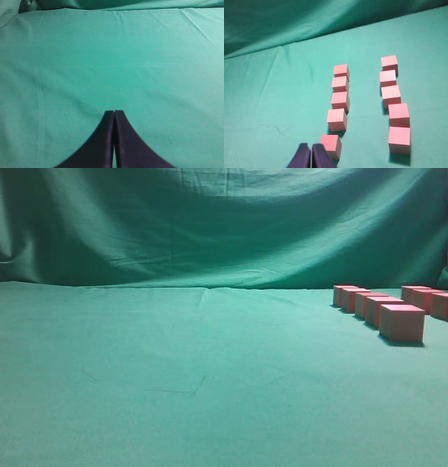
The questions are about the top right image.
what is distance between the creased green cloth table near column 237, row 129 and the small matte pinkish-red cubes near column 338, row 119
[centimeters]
About 25.1 centimeters apart.
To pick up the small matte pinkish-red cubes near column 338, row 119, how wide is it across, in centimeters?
I'd put it at 3.8 centimeters.
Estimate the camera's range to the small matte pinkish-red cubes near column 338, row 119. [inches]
I'd estimate 15.1 inches.
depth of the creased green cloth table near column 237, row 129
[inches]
It's roughly 19.5 inches from the lens.
